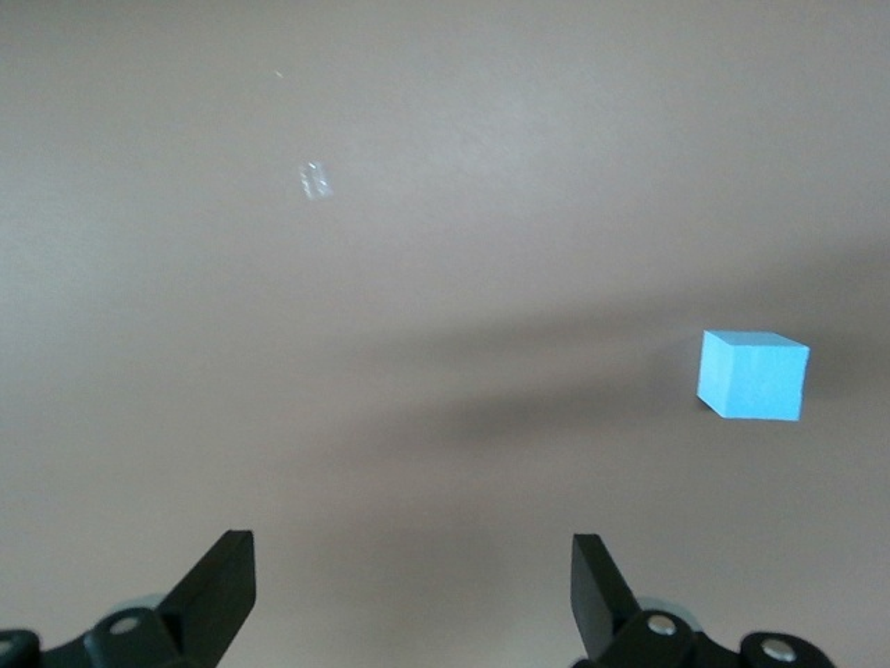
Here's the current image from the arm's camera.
- You're trying to reach the small sky-blue matte foam-looking cube. Move left or right?
(A) left
(B) right
- B
- Along the approach vector, what's the offset from the TCP to the small sky-blue matte foam-looking cube?
(A) 1.1 in
(B) 4.7 in
(C) 9.8 in
(D) 2.2 in
- C
- Vertical offset of the small sky-blue matte foam-looking cube w.r.t. gripper axis, tool frame. (in inches)
- Up: 0.6 in
